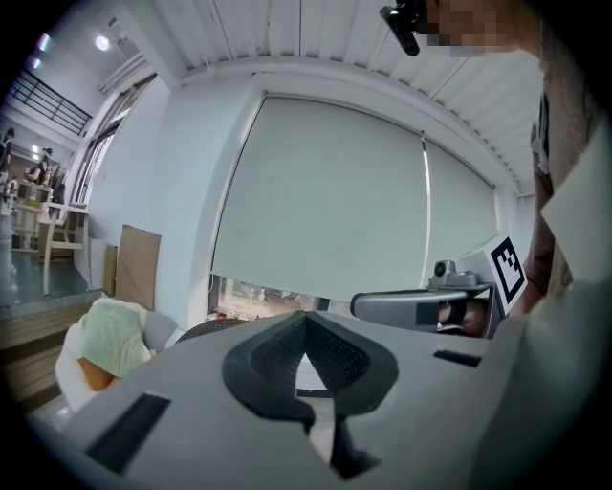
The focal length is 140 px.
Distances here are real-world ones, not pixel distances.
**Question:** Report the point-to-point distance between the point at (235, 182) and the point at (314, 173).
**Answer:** 25.7 inches

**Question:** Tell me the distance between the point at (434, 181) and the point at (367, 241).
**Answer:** 42.5 inches

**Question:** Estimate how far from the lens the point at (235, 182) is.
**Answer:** 42.7 inches

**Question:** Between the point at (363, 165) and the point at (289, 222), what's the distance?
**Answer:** 32.4 inches

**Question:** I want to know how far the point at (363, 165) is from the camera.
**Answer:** 44.1 inches

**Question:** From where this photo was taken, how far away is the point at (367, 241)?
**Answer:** 42.6 inches

